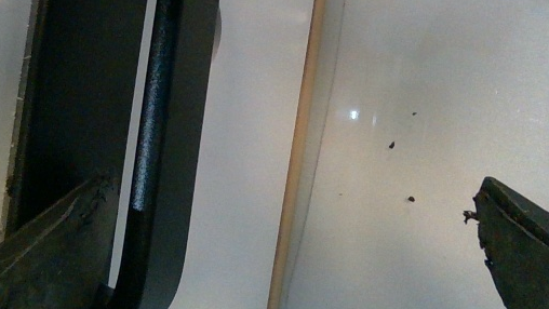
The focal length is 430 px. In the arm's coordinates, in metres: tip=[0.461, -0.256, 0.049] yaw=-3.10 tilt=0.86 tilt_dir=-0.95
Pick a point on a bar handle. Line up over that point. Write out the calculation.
Bar handle: pixel (154, 84)
Going straight down, the gripper lands at: (414, 182)
Error right in the picture ≈ -0.011 m
Error up in the picture ≈ 0.019 m
Picture right, in the arm's axes = (cos(yaw), sin(yaw)) = (cos(-3.10), sin(-3.10)) = (-0.999, -0.042)
Picture up, in the arm's axes = (-sin(yaw), cos(yaw)) = (0.042, -0.999)
Move = error right × picture right + error up × picture up = -0.011 × (-0.999, -0.042) + 0.019 × (0.042, -0.999) = (0.012, -0.019) m
Target = tip + move = (0.461, -0.256) + (0.012, -0.019) = (0.473, -0.275) m
Length of the move = √(0.012² + (-0.019)²) = 0.022 m
Lined up to begin with (within 0.02 m)? 0.022 ≥ 0.02, so no
